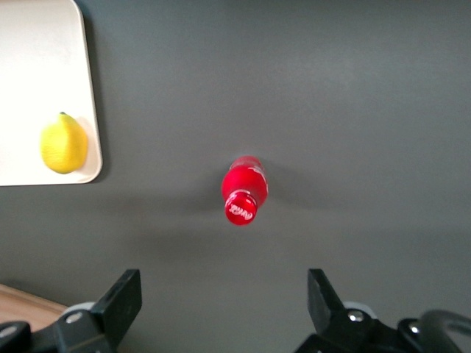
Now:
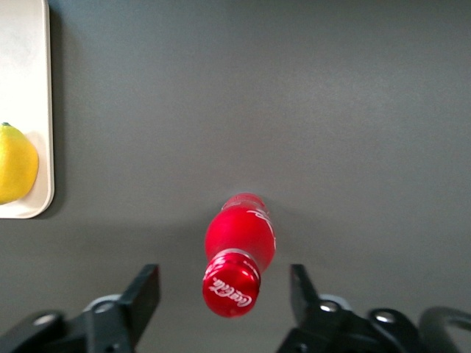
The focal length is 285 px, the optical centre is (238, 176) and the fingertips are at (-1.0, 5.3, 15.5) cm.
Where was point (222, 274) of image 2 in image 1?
[235, 202]
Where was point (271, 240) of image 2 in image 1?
[265, 187]
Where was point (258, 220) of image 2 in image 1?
[256, 174]
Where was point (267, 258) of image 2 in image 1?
[262, 198]
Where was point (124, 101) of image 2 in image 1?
[148, 89]
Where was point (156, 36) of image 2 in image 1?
[169, 34]
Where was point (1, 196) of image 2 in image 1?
[68, 167]
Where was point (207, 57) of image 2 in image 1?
[211, 50]
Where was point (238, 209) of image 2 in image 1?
[241, 167]
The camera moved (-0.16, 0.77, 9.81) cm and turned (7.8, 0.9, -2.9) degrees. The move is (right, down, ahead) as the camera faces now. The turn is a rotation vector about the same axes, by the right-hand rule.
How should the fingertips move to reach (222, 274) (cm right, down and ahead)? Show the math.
Match in image 1: (235, 202)
Lens distortion: small, but there's too little parallax to triangulate reliably
Estimated depth ~ 13.0 cm
Right of the camera = (x - centre x) * depth / focal length = (222 - 238) * 13.0 / 285 = -0.7 cm
Down from the camera = (y - centre y) * depth / focal length = (274 - 176) * 13.0 / 285 = 4.5 cm
From the fingertips = (right, down, depth) - fingertips = (-0.7, 4.5, 13.0) - (-1.0, 5.3, 15.5) = (0.3, -0.8, -2.5) cm
Between the fingers? maybe
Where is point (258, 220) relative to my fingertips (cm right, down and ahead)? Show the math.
Match in image 1: (256, 174)
Lens distortion: small
Corrected for the turn = (256, 174) rotated by (-7.8, -0.9, 2.9) degrees = (251, 214)
Shift in x = 251 - 258 = -7 px, too small to triangulate
Estimated depth ~ 18.9 cm
Right of the camera = (x - centre x) * depth / focal length = (258 - 238) * 18.9 / 285 = 1.3 cm
Down from the camera = (y - centre y) * depth / focal length = (220 - 176) * 18.9 / 285 = 2.9 cm
From the fingertips = (right, down, depth) - fingertips = (1.3, 2.9, 18.9) - (-1.0, 5.3, 15.5) = (2.3, -2.4, 3.4) cm
Between the fingers? no
